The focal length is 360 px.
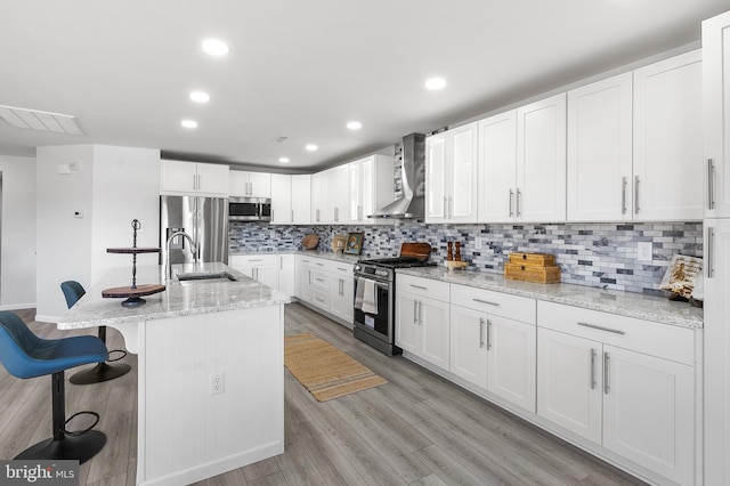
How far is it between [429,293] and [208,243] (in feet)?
11.4

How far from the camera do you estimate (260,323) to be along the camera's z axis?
2055mm

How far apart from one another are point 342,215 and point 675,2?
4.08 metres

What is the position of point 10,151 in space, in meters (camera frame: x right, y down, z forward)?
(-5.11, -1.32, 5.17)

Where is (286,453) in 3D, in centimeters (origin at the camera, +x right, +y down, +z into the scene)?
(-46, 124, 211)

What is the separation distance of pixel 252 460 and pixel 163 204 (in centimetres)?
404

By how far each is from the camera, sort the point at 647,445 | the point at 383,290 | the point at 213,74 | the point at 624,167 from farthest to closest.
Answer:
1. the point at 383,290
2. the point at 213,74
3. the point at 624,167
4. the point at 647,445

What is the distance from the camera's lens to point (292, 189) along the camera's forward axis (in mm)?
6289

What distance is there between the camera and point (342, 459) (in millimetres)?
2064

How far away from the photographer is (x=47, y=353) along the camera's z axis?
208cm

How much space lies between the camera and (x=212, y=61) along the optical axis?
2398mm

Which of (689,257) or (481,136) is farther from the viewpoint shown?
(481,136)

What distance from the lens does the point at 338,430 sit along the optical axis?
236cm

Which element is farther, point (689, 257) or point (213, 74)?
point (213, 74)

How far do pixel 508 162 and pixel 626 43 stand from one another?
3.31 feet

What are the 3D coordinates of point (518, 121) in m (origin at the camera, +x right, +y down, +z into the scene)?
(1.20, -0.95, 2.80)

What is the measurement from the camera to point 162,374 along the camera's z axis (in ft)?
5.89

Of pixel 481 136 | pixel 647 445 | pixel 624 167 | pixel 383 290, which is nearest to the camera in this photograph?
pixel 647 445

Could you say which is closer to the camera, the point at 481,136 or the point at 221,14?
the point at 221,14

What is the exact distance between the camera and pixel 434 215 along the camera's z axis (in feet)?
11.9

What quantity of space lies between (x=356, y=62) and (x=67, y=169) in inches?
179

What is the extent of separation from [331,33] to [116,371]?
3.34 m

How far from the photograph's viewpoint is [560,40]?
212 cm
